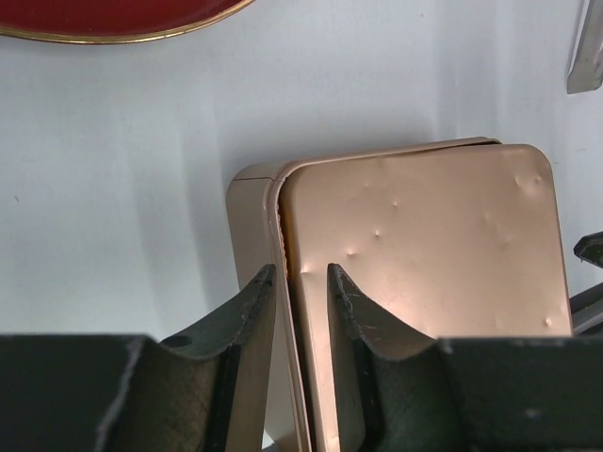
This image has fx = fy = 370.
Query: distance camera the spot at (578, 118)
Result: 41.4 centimeters
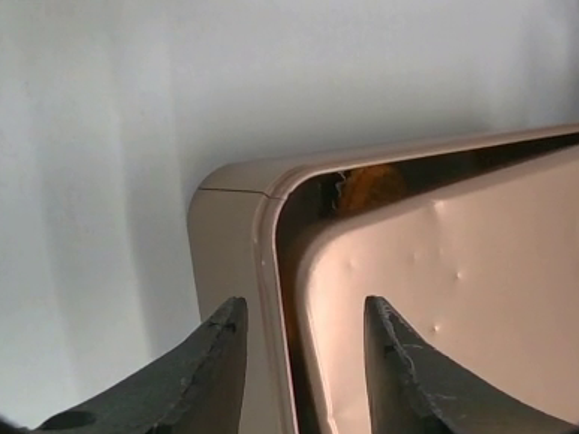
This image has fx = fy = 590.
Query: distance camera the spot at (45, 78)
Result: 18.8 centimeters
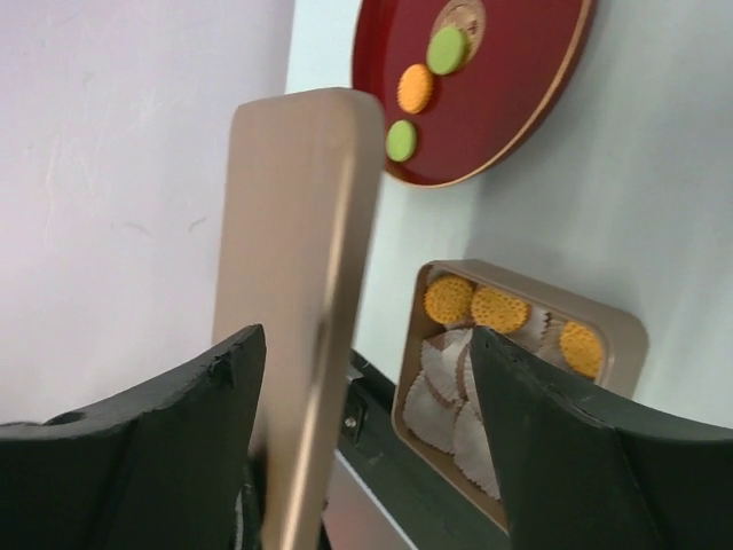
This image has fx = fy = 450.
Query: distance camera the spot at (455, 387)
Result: 42.9 centimeters
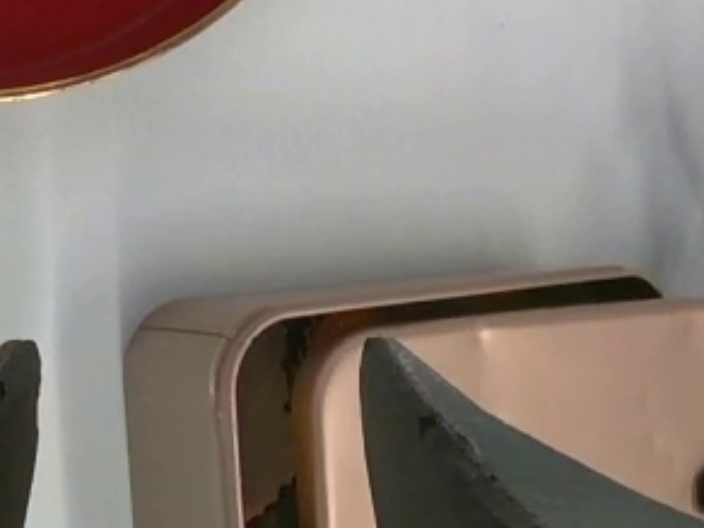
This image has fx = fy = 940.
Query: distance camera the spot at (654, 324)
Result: 32.3 centimeters
